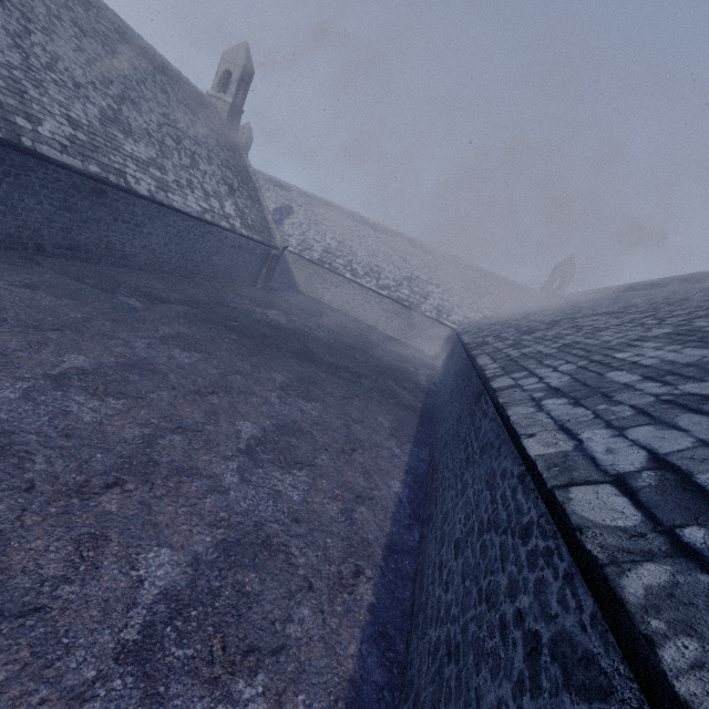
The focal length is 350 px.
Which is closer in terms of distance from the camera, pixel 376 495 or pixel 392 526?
pixel 392 526

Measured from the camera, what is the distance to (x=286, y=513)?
17.2 feet

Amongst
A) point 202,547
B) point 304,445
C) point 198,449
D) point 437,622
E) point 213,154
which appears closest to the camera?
point 437,622

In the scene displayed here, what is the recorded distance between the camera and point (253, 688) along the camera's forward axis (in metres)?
3.09

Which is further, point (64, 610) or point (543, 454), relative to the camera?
point (64, 610)

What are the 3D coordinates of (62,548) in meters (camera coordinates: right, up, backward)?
(-2.85, -1.90, -3.46)

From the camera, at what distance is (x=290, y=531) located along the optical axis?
16.3 feet

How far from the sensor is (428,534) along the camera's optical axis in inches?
219

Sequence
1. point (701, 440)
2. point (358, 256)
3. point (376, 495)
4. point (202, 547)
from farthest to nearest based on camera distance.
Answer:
point (358, 256)
point (376, 495)
point (202, 547)
point (701, 440)

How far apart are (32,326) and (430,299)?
27.6 meters

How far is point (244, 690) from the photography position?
3049 millimetres

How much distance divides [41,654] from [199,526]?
5.72 ft

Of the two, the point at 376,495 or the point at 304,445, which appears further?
the point at 304,445

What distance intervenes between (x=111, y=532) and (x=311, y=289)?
2957 centimetres

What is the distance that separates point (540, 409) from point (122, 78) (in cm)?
1905

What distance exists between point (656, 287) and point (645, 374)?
15.3 m

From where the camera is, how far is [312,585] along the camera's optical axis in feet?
14.1

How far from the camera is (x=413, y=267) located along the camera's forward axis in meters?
33.4

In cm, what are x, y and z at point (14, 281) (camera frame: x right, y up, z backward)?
(-811, 173, -847)

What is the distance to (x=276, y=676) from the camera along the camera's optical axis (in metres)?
3.25

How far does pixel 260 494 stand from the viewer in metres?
5.38

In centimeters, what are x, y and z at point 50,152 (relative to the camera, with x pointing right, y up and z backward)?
(-846, 563, -987)

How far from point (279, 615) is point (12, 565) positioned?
2504mm
